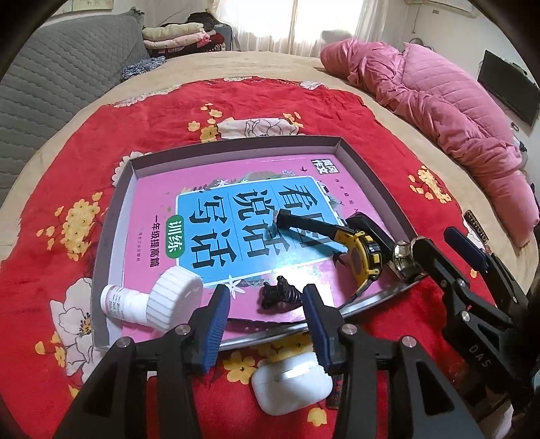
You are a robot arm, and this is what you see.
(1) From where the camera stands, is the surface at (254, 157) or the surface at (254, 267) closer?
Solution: The surface at (254, 267).
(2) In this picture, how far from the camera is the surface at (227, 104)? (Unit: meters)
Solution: 0.35 meters.
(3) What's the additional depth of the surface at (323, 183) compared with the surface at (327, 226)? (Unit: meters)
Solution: 0.07 meters.
